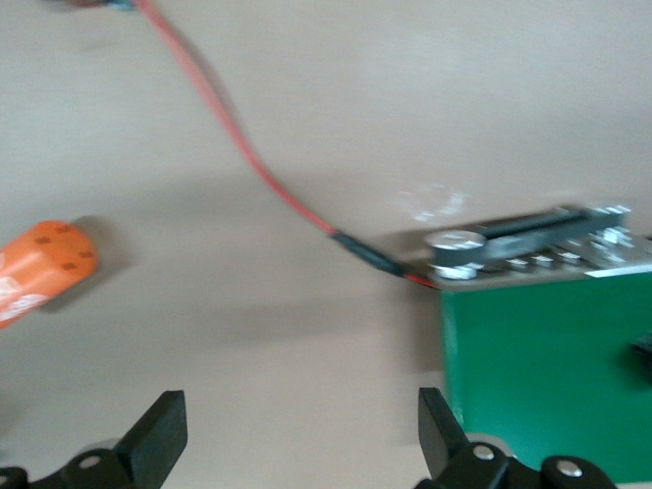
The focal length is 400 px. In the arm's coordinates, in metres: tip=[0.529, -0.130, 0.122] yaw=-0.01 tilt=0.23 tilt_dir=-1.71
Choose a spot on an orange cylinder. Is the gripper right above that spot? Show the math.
Orange cylinder: pixel (53, 257)
Going straight down, the gripper lands at: (320, 277)
Error right in the image ≈ -0.170 m
Error up in the image ≈ 0.028 m
Image right, in the arm's axes = (cos(yaw), sin(yaw)) = (cos(-0.01), sin(-0.01)) = (1.000, -0.010)
Image up, in the arm's axes = (-sin(yaw), cos(yaw)) = (0.010, 1.000)
Move = error right × image right + error up × image up = -0.170 × (1.000, -0.010) + 0.028 × (0.010, 1.000) = (-0.170, 0.030) m
Target = tip + move = (0.529, -0.130) + (-0.170, 0.030) = (0.359, -0.100) m
Distance to move = √((-0.170)² + 0.030²) = 0.173 m
Lined up (within 0.02 m)? 0.173 ≥ 0.02, so no
